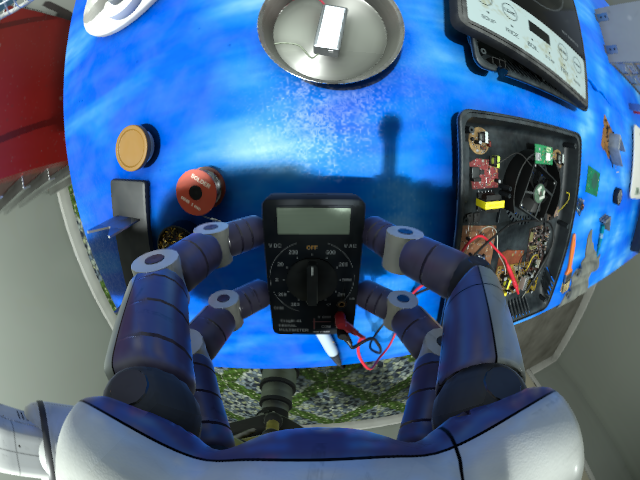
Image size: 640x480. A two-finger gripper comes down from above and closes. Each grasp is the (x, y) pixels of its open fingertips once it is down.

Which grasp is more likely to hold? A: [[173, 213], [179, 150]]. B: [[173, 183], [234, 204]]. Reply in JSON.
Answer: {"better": "B", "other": "misses"}

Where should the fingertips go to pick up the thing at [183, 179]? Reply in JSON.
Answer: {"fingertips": [[192, 160], [215, 216]]}

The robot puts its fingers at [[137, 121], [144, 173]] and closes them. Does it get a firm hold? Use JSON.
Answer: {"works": true}

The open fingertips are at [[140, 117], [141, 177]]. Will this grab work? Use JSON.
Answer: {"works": true}

